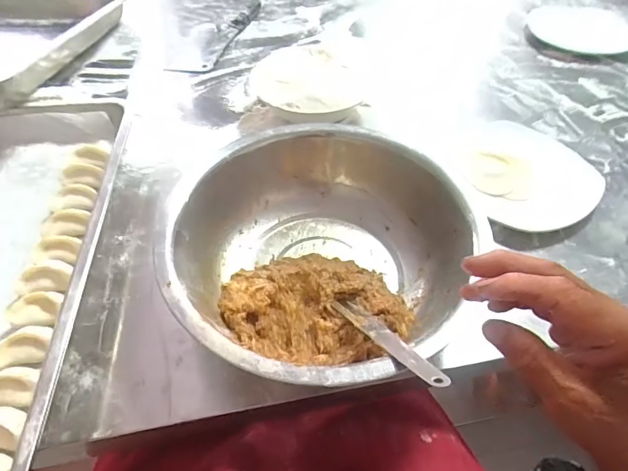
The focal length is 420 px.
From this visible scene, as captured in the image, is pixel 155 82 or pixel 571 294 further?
pixel 155 82

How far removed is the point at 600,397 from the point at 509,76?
23.34 inches

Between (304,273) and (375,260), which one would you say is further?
(375,260)

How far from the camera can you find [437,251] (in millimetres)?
412

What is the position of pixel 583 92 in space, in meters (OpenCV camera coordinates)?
(0.417, -0.221, 0.653)

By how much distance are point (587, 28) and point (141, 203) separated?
0.828 meters

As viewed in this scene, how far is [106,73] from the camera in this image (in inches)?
27.44

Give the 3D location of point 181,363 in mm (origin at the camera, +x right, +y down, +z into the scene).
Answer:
(-117, 114, 375)

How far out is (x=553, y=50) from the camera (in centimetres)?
73.2

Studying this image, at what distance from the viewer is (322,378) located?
283 millimetres

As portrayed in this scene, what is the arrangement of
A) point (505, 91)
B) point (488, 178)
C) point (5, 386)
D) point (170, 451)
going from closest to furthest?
point (5, 386)
point (170, 451)
point (488, 178)
point (505, 91)

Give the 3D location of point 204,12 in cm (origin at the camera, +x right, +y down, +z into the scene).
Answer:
(-20.6, -41.9, 79.3)

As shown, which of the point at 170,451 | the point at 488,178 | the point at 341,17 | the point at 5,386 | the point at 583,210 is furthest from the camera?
the point at 341,17

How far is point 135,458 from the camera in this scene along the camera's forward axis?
0.390m

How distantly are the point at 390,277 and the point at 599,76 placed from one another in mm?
539

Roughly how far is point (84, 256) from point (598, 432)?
40.7cm

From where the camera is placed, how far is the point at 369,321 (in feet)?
1.124

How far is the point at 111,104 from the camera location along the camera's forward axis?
550 mm

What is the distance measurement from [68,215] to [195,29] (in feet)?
1.525

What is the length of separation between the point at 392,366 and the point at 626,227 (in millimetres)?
365

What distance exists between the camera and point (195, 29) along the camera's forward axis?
2.499 ft

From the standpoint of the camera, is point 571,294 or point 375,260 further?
point 375,260

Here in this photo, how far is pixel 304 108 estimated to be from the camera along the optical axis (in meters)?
0.525
